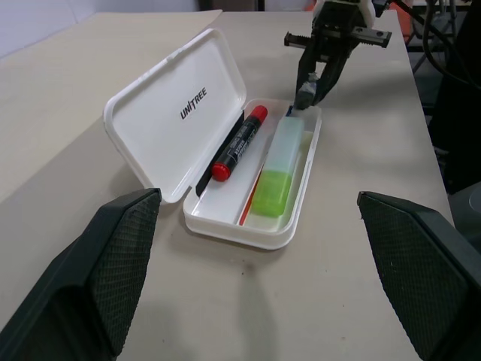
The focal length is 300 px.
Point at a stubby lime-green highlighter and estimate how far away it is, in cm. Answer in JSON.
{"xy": [269, 199], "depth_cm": 23.3}
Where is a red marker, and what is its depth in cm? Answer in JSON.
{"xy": [222, 168], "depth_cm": 25.8}
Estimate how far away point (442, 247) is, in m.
0.064
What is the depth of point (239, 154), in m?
0.275
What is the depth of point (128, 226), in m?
0.075
